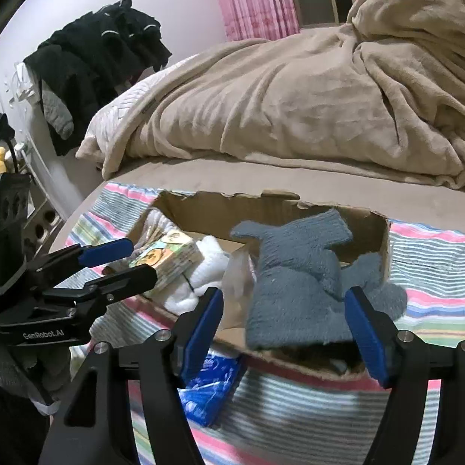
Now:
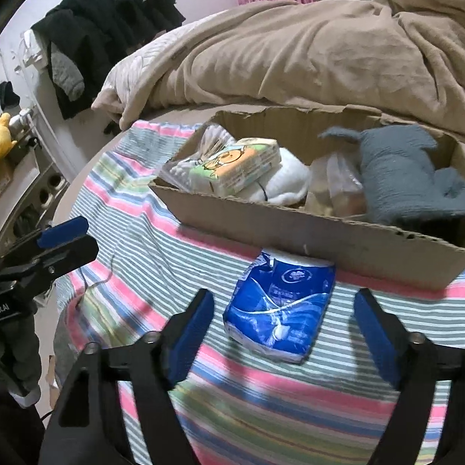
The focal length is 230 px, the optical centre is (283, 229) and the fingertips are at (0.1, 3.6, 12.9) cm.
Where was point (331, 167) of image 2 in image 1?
[237, 267]
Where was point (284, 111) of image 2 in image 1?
[211, 195]
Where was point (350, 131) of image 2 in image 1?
[257, 227]
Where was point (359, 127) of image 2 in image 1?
[277, 212]
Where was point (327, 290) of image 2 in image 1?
[229, 379]
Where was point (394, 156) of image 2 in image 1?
[280, 270]
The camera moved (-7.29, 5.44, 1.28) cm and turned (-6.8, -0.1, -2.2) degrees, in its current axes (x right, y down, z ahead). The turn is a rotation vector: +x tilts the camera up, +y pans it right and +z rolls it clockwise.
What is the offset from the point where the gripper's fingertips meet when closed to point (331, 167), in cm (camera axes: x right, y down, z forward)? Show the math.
In image 1: (237, 267)
Lens distortion: small
Without the rotation = (237, 267) rotated by (6.8, 0.1, 2.2) degrees = (237, 238)
Parallax in x = 237 - 331 = -94 px
Pixels from centre = 237 - 283 = -46 px
Depth = (focal length * move right - pixels from centre * move ahead) / parallax = (230 * (-7.29) - (-46) * 1.28) / (-94) = (-1676.7 - (-58.88)) / (-94) = -1617.82 / (-94) = 17.2 cm
Right of the camera: about 3.7 cm
Down from the camera: about -4.9 cm
Offset = (right, down, depth) - fingertips = (3.7, -4.9, 17.2) - (0.1, 3.6, 12.9) = (3.6, -8.5, 4.3) cm
Between the fingers? no
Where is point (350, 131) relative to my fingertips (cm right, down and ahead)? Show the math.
In image 1: (257, 227)
Lens distortion: too large to triangulate
Depth: about 16.3 cm
Right of the camera: about 5.2 cm
Down from the camera: about -7.7 cm
Offset = (right, down, depth) - fingertips = (5.2, -7.7, 16.3) - (0.1, 3.6, 12.9) = (5.1, -11.3, 3.4) cm
Between the fingers? no
